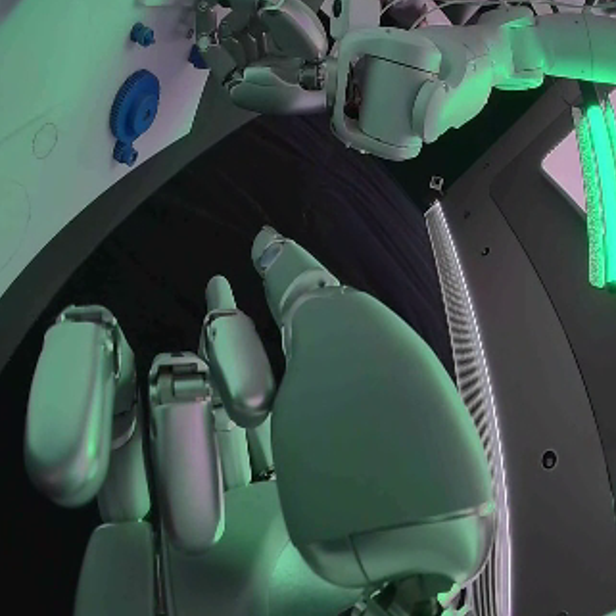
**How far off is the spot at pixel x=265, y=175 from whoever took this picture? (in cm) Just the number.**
117.3

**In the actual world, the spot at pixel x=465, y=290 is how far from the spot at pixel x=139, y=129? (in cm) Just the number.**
224.6

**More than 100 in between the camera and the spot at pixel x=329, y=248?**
no

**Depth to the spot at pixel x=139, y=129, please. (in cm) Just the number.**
19.5

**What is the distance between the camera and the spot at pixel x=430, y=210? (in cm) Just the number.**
285.2

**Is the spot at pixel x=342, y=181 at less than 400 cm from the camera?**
yes

